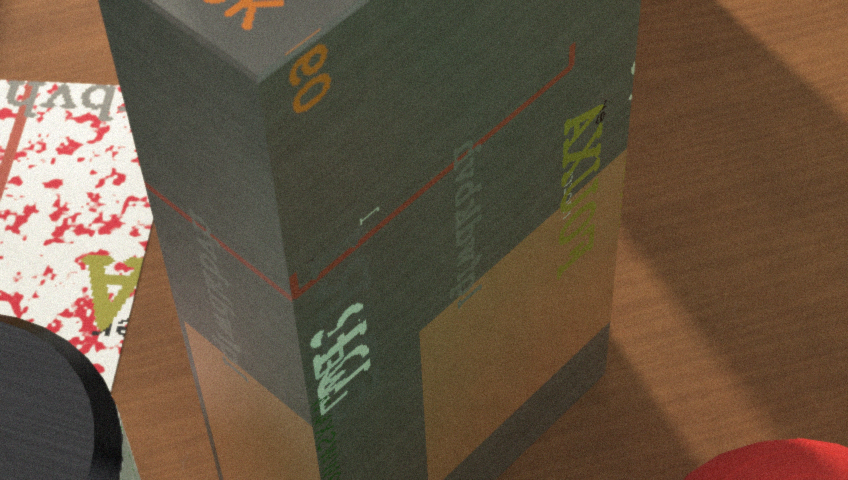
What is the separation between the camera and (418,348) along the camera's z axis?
34.3cm

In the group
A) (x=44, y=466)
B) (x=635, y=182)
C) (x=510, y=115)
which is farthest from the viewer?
(x=635, y=182)

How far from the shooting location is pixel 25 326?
30.4 centimetres

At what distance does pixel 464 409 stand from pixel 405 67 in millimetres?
121

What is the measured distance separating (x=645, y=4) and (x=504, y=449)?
173 mm

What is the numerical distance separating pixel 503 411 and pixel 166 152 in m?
0.134

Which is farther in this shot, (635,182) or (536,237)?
(635,182)

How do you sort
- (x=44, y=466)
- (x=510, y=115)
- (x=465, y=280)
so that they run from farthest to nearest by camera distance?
(x=465, y=280) → (x=510, y=115) → (x=44, y=466)

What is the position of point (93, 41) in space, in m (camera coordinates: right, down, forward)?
(-0.102, -0.061, 0.520)

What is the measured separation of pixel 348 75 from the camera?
26.8 centimetres

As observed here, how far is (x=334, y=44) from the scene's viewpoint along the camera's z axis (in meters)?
0.260

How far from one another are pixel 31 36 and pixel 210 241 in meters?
0.241

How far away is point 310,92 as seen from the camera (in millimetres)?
262

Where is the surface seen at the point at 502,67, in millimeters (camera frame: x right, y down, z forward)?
(14, -31, 305)

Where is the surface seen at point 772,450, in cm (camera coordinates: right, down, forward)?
(7.3, 4.4, 35.5)

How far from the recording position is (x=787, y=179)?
0.477 meters

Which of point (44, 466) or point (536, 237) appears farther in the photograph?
point (536, 237)

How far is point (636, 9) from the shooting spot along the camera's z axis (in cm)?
33.3

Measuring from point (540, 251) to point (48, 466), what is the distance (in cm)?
12.4

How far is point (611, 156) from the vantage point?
36.4 cm

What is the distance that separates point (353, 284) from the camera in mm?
307

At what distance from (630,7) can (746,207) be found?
0.502ft
